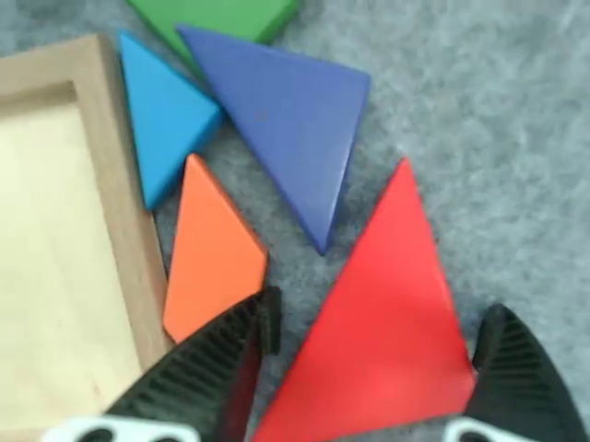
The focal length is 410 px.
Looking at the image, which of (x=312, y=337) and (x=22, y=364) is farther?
(x=22, y=364)

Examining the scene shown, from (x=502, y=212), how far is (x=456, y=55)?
0.137 ft

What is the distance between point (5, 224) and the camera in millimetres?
125

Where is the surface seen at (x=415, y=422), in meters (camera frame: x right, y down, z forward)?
(0.032, 0.058, 0.120)

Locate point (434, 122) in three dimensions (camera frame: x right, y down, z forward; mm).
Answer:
(33, -26, 108)

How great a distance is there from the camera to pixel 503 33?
0.103m

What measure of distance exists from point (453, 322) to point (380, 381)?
0.081 ft

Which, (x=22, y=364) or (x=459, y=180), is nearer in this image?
(x=459, y=180)

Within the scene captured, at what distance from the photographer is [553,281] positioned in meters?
0.109

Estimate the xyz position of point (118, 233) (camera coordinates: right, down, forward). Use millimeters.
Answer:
(-51, 3, 115)

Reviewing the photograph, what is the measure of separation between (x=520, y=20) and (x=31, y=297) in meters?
0.157

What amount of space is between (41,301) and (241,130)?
0.278ft

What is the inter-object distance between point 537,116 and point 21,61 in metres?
0.136

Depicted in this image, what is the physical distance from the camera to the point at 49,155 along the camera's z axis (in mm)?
120

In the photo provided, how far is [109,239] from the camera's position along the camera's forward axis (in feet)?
0.400

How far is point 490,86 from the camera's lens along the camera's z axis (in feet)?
0.345

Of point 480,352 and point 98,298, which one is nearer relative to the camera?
point 480,352

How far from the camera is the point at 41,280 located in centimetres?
12.7

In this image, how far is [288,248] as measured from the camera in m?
0.117

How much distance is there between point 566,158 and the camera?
0.105m
